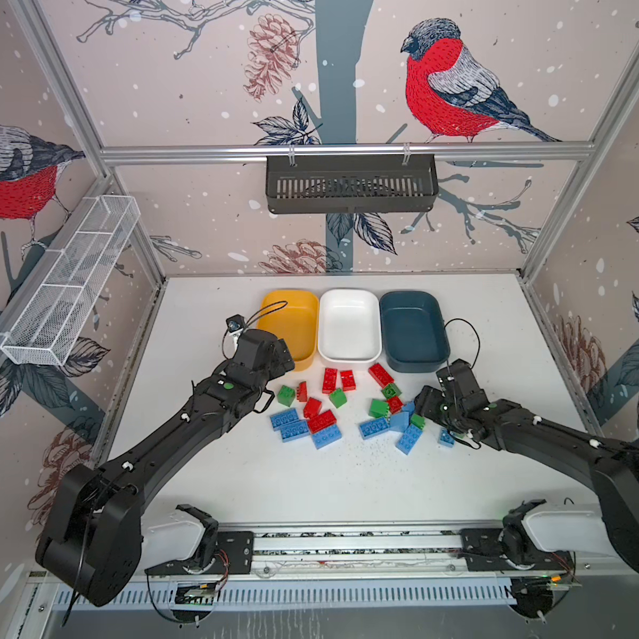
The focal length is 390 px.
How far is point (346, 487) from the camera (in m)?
0.831
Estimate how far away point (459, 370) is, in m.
0.712
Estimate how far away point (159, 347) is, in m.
1.068
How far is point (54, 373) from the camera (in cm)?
81.3
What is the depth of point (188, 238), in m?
1.178
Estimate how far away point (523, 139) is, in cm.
94.9
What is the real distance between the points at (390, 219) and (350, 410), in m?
0.561
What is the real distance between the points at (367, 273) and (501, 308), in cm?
42.0
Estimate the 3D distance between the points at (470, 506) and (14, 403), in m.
0.912
